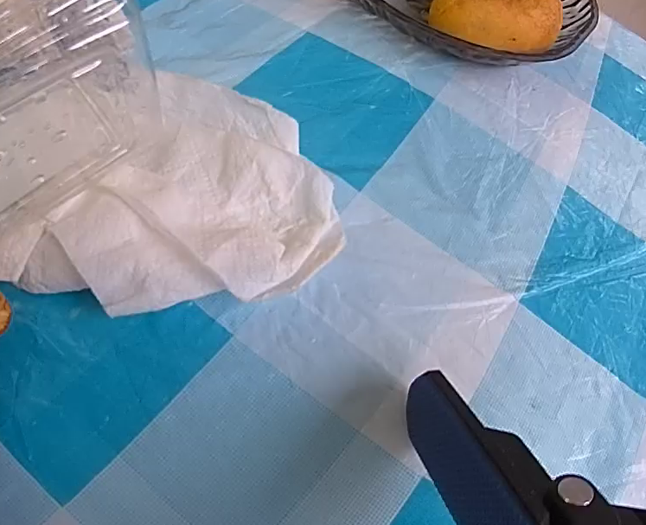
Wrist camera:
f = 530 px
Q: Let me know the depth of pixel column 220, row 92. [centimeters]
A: Approximately 14.0 centimeters
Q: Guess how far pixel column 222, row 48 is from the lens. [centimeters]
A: Approximately 17.1 centimeters
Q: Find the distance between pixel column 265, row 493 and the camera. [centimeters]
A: Approximately 10.2 centimeters
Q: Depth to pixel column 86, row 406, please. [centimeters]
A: Approximately 10.3 centimeters
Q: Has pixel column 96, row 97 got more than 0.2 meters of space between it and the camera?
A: Nope
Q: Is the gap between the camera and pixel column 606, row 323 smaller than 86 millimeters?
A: Nope
